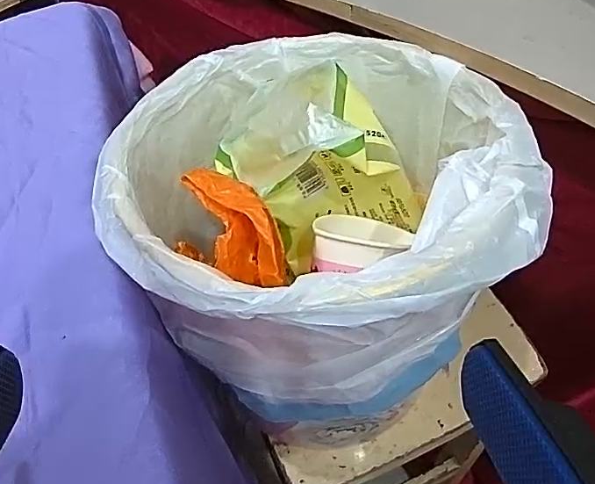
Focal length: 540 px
### Is the low stool at [380, 453] at a shallower depth than the paper cup at [358, 242]?
No

### What distance is the trash bin at [319, 313] from the camera at? Don't use digits.
Two hundred thirty-three millimetres

### what depth is the surface at [299, 119] at
Don't use digits.
Three hundred twenty-two millimetres

### What is the depth value of the surface at [82, 372]? Don't use digits.
Two hundred fifty-one millimetres

### closer to camera: the surface at [589, 472] or the surface at [345, 365]?
The surface at [589, 472]

### The surface at [340, 474] and the surface at [459, 224]: which is further from the camera?
The surface at [340, 474]

